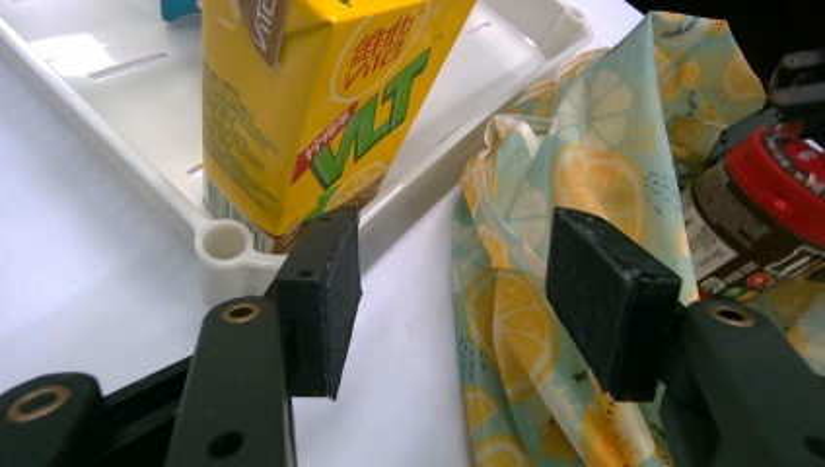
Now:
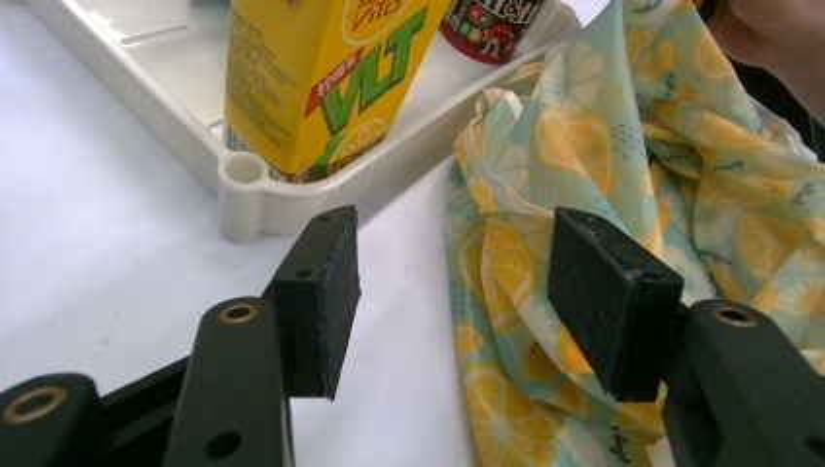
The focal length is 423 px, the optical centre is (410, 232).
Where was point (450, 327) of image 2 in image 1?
[459, 391]
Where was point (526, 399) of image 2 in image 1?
out of view
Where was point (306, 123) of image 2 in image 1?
[294, 188]
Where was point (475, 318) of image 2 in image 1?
[486, 381]
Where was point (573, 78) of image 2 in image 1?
[596, 111]
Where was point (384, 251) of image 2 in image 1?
[386, 306]
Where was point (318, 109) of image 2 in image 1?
[307, 172]
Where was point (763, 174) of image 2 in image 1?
hidden
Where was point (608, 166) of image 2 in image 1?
[636, 219]
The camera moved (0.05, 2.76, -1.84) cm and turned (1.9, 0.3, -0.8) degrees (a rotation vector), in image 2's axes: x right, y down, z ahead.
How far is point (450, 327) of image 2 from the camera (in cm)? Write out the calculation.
Same point in image 1: (459, 391)
Lens distortion: small
Without the rotation = (459, 391) rotated by (-1.9, -0.3, 0.8) degrees = (455, 408)
Disparity in y = 408 - 327 = 81 px
Pixels from centre = 408 - 232 = 176 px
Depth = (focal length × move down - pixels from centre × move ahead) / disparity = (423 × 2.76 - 176 × (-1.84)) / 81 = (1167.48 - (-323.84)) / 81 = 1491.32 / 81 = 18.4 cm
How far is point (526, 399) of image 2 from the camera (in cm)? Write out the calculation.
Same point in image 1: out of view, so can't triangulate
Depth by eye ≈ 16.8 cm
